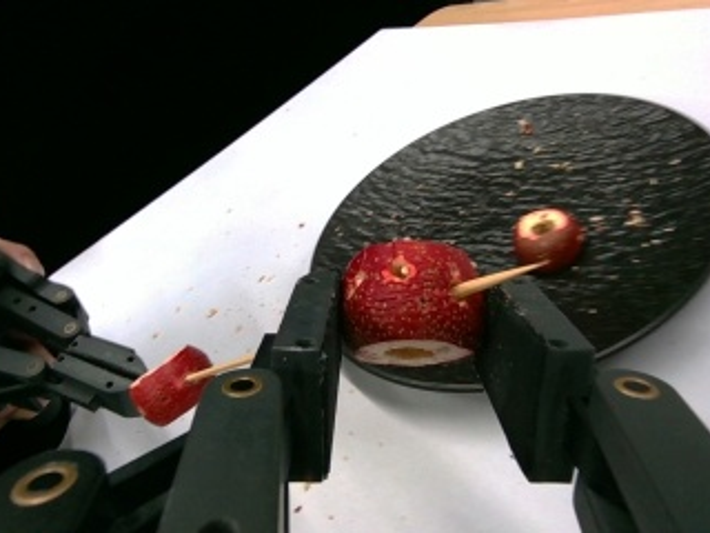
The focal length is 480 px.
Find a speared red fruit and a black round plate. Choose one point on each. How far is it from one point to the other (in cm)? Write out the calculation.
Speared red fruit: at (411, 327), depth ≈ 8.7 cm
Black round plate: at (604, 156), depth ≈ 25.2 cm
Offset in the image plane ≈ 13.4 cm
Depth offset = 25.2 - 8.7 = 16.5 cm
Total distance = √(offset in the image plane² + depth offset²) = √(13.4² + 16.5²) = 21.3 cm
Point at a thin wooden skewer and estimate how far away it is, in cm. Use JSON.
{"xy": [467, 289], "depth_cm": 8.8}
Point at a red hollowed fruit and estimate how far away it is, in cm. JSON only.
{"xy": [163, 394], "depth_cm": 17.1}
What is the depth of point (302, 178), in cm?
42.2
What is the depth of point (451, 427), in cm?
19.9
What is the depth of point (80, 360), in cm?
20.3
